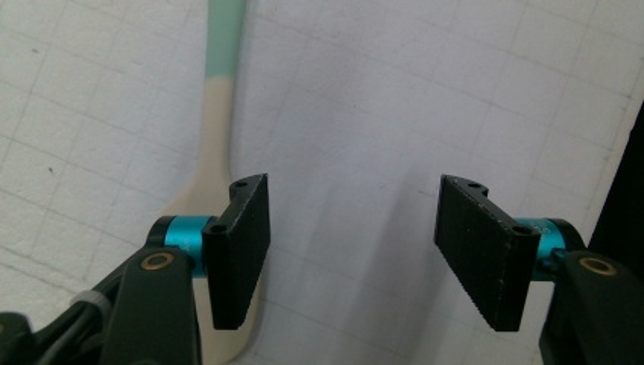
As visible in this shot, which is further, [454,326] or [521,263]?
[454,326]

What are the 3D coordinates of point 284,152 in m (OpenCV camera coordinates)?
(-0.014, -0.011, 0.124)

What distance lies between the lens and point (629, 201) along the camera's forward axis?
119 millimetres

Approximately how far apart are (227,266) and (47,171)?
107 millimetres

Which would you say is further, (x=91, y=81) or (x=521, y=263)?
(x=91, y=81)

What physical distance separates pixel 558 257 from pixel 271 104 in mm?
100

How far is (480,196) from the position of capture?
0.081 meters

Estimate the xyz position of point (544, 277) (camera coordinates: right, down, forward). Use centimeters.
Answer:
(5.0, 2.1, 7.3)

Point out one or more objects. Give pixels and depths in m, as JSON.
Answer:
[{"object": "spoon", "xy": [216, 137], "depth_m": 0.124}]

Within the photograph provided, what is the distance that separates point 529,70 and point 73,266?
0.188 meters

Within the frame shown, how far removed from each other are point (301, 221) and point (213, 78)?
63mm

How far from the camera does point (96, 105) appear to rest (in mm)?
127

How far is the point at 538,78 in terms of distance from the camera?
0.399 feet

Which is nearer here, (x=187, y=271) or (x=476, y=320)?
(x=187, y=271)

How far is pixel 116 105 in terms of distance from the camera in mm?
127

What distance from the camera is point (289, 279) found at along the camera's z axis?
12.3cm

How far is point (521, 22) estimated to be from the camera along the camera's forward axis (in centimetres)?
12.3

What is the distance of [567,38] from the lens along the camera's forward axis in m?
0.122
